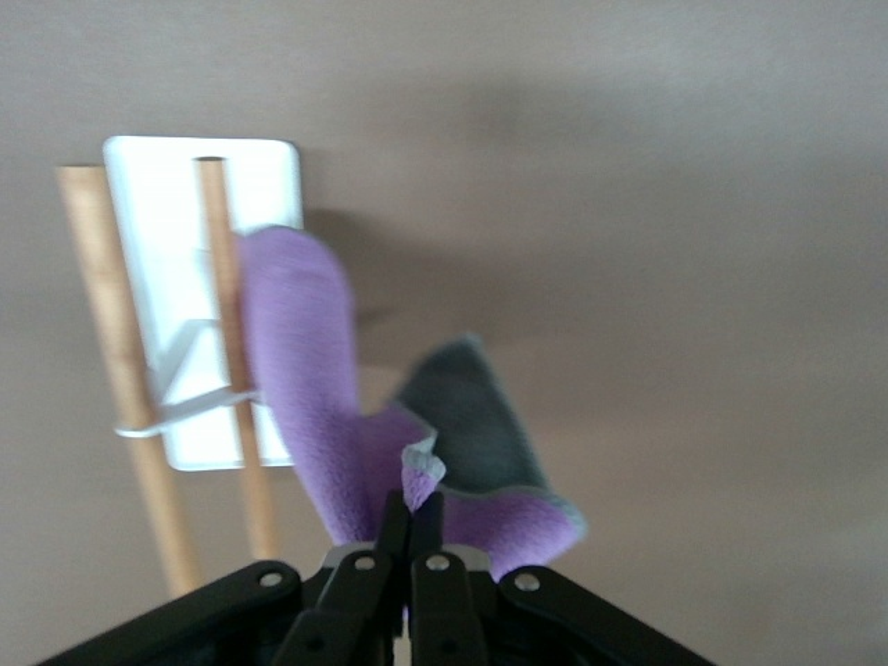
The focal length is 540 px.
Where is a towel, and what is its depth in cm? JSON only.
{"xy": [448, 433], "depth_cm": 19.9}
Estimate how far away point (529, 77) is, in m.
0.34
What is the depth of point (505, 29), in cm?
32.3
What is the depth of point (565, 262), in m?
0.39
